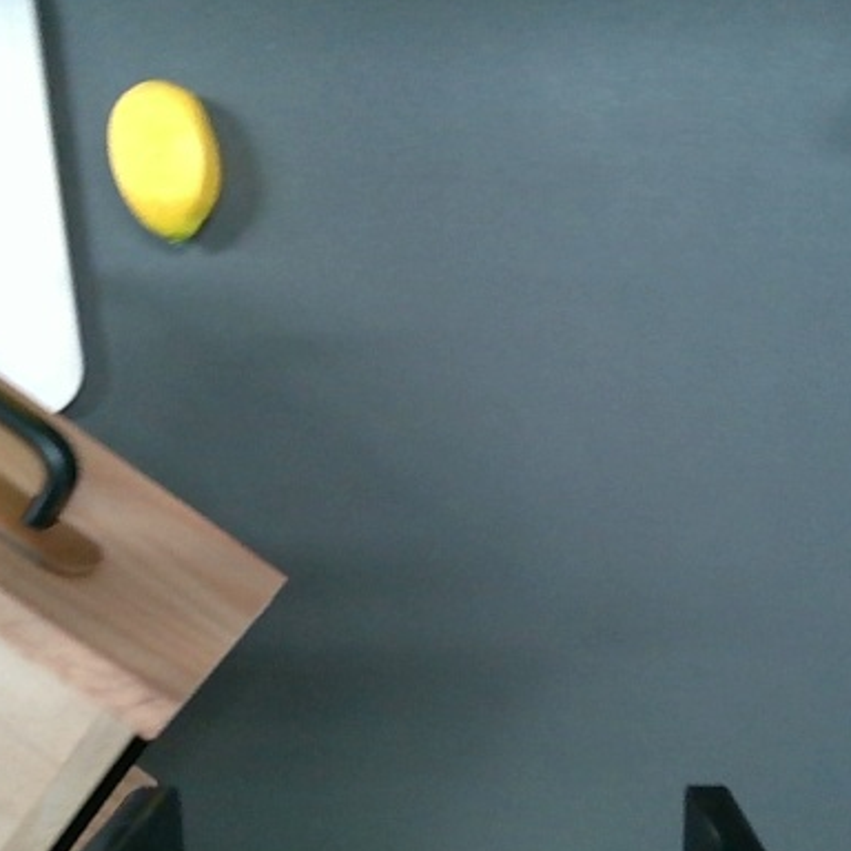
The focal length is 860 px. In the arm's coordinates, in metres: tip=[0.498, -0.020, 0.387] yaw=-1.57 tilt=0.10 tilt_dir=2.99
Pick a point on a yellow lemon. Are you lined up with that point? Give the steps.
Yellow lemon: at (165, 158)
Where the gripper would land: (474, 447)
Offset right in the picture ≈ -0.166 m
Offset up in the picture ≈ 0.173 m
Picture right, in the arm's axes = (cos(yaw), sin(yaw)) = (cos(-1.57), sin(-1.57)) = (0.001, -1.000)
Picture up, in the arm's axes = (-sin(yaw), cos(yaw)) = (1.000, 0.001)
Move = offset right × picture right + offset up × picture up = -0.166 × (0.001, -1.000) + 0.173 × (1.000, 0.001) = (0.173, 0.166) m
Target = tip + move = (0.498, -0.020) + (0.173, 0.166) = (0.671, 0.146) m
Distance to move = √(0.173² + 0.166²) = 0.240 m
Lined up (within 0.02 m)? 0.240 ≥ 0.02, so no
